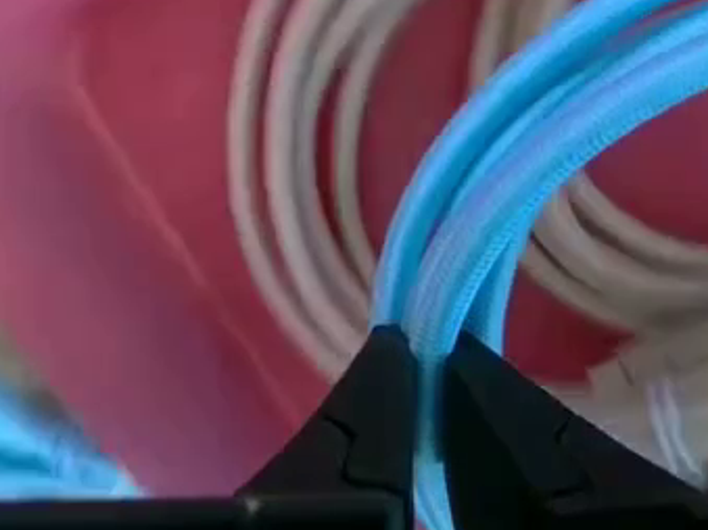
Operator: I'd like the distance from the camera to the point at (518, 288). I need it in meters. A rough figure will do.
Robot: From the lens, the point at (518, 288) is about 0.17 meters away.
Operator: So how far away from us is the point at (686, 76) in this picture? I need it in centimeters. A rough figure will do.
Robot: Relative to the camera, the point at (686, 76) sits at a depth of 8 centimeters.
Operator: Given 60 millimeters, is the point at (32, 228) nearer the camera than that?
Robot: No.
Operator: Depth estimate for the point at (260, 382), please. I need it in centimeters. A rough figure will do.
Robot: The camera sees the point at (260, 382) at a depth of 18 centimeters.
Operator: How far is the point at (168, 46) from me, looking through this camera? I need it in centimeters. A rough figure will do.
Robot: The camera sees the point at (168, 46) at a depth of 15 centimeters.
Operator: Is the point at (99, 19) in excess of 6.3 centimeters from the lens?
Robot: Yes.
